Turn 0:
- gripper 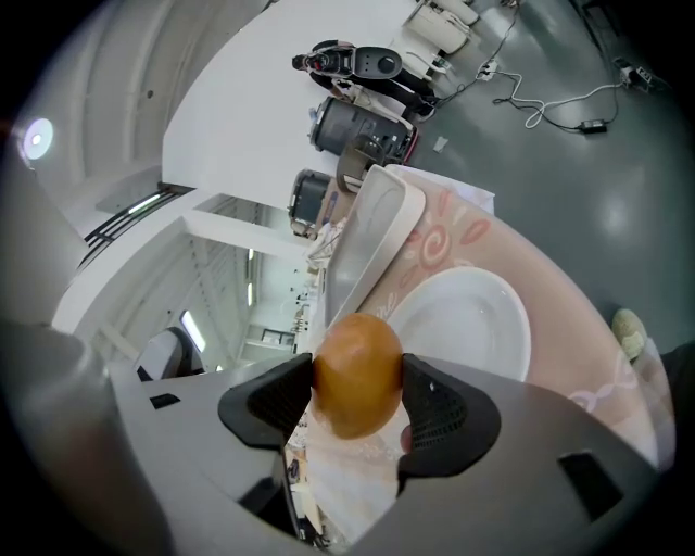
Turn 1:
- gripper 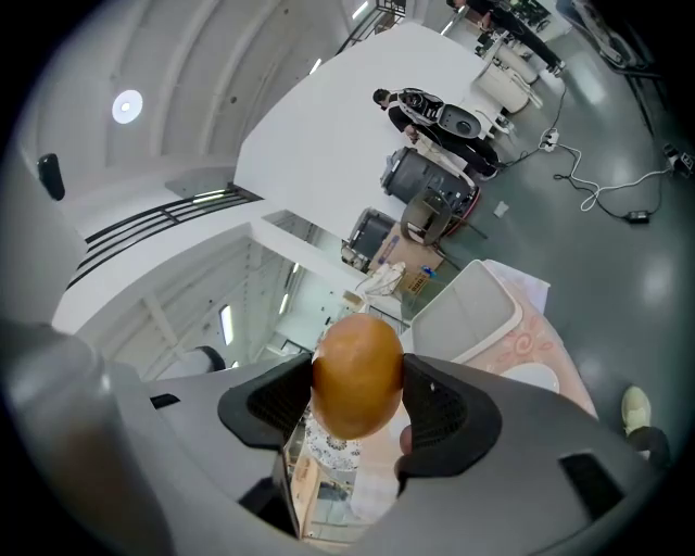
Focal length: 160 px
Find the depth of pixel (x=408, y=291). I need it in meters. Estimated at 1.88 m.
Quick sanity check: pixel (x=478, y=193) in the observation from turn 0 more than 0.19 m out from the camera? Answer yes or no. Yes
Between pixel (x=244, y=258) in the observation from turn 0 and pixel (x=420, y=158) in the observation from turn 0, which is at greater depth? Pixel (x=244, y=258) in the observation from turn 0 is the farther one.
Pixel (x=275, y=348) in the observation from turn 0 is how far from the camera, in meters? Estimated at 4.80 m.
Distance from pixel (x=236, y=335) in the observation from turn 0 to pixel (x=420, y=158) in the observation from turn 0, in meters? About 6.10 m.
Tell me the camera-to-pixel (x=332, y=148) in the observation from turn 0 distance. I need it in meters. Somewhere near 1.38 m.
